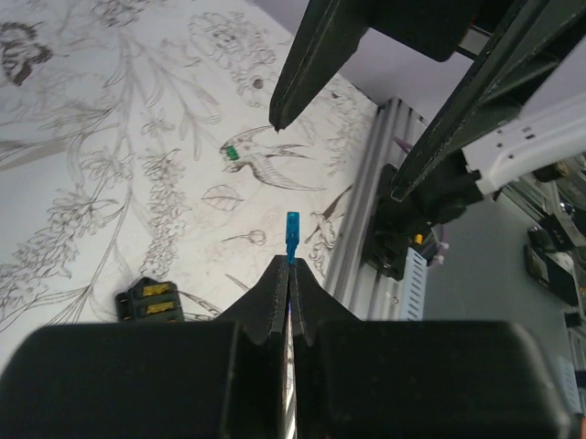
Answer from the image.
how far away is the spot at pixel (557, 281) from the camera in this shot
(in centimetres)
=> The spot at pixel (557, 281) sits about 71.4 cm away.
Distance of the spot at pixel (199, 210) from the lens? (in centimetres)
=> 38.5 cm, roughly.
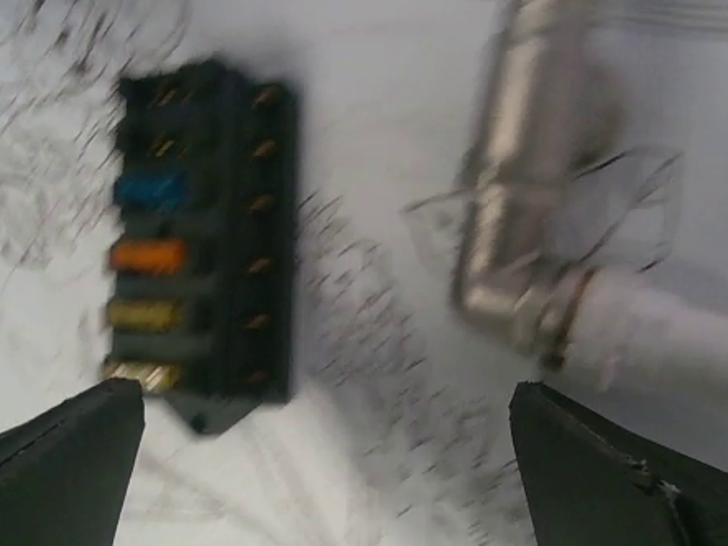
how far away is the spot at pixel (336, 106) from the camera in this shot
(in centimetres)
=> The spot at pixel (336, 106) sits about 19.0 cm away.
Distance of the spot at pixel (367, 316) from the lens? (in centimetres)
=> 17.8 cm, roughly.
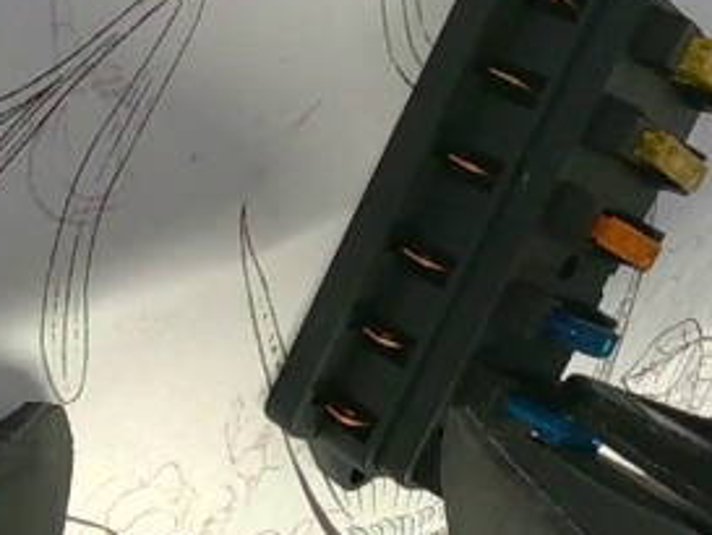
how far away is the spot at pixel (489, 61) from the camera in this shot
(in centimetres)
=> The spot at pixel (489, 61) sits about 17.3 cm away.
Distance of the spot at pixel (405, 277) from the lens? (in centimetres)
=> 17.7 cm, roughly.
